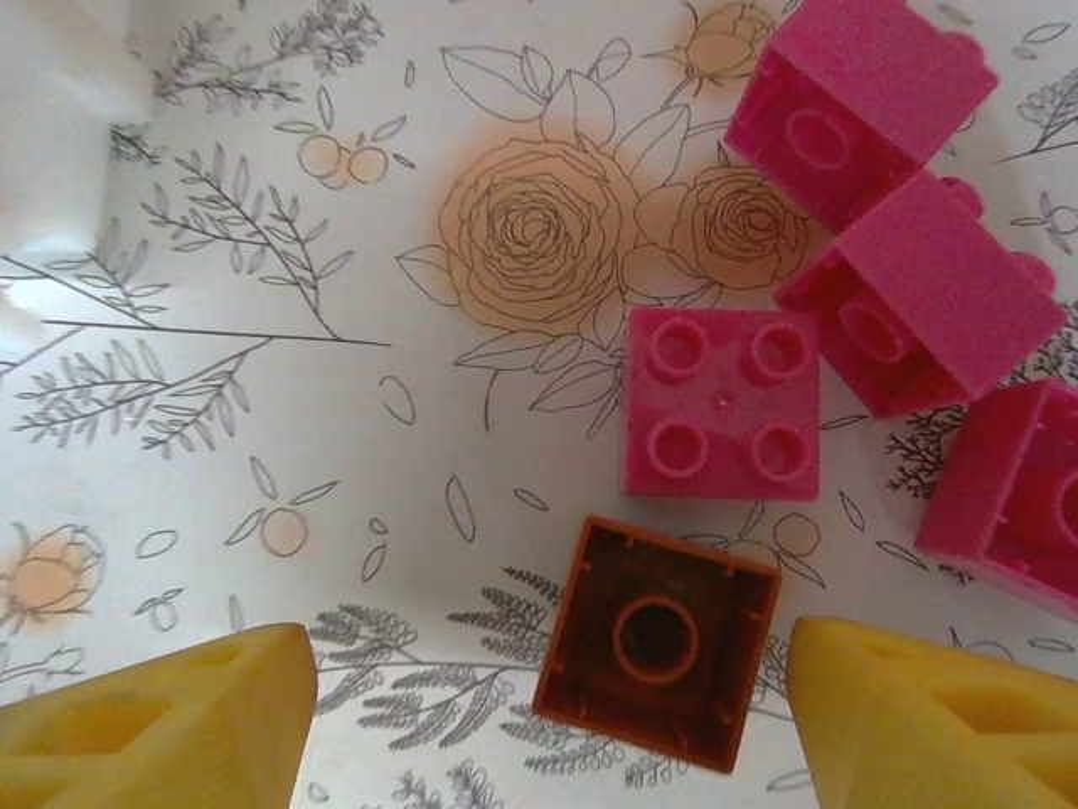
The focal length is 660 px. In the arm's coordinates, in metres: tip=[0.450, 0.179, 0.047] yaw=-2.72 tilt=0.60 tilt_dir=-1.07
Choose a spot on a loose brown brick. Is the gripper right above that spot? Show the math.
Loose brown brick: at (657, 641)
Where the gripper would land: (554, 640)
Error right in the picture ≈ 0.017 m
Error up in the picture ≈ -0.001 m
Picture right, in the arm's axes = (cos(yaw), sin(yaw)) = (cos(-2.72), sin(-2.72)) = (-0.912, -0.409)
Picture up, in the arm's axes = (-sin(yaw), cos(yaw)) = (0.409, -0.912)
Move = error right × picture right + error up × picture up = 0.017 × (-0.912, -0.409) + (-0.001) × (0.409, -0.912) = (-0.016, -0.006) m
Goal = tip + move = (0.450, 0.179) + (-0.016, -0.006) = (0.434, 0.173) m
Distance to move = √((-0.016)² + (-0.006)²) = 0.017 m
Lined up (within 0.02 m)? 0.017 < 0.02, so yes
